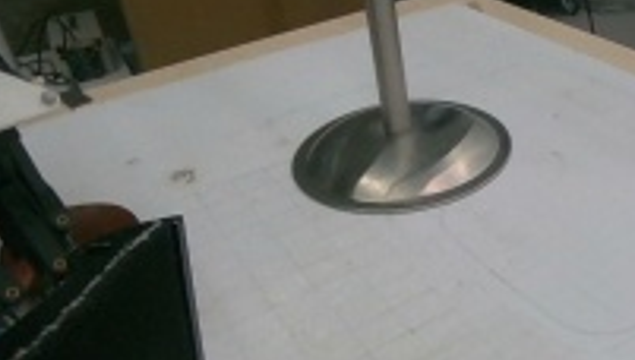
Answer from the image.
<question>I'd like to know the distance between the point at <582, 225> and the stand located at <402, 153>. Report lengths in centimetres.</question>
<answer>Roughly 13.0 centimetres.</answer>
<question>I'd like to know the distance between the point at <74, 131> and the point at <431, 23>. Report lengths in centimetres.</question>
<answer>Roughly 34.1 centimetres.</answer>
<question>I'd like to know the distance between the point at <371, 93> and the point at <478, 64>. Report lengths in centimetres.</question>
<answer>Roughly 9.7 centimetres.</answer>
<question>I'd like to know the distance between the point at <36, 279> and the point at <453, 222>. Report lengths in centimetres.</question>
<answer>Roughly 21.1 centimetres.</answer>
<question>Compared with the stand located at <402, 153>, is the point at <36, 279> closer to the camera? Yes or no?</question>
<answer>Yes</answer>
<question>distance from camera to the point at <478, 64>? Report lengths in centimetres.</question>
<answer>It's roughly 57.9 centimetres from the lens.</answer>
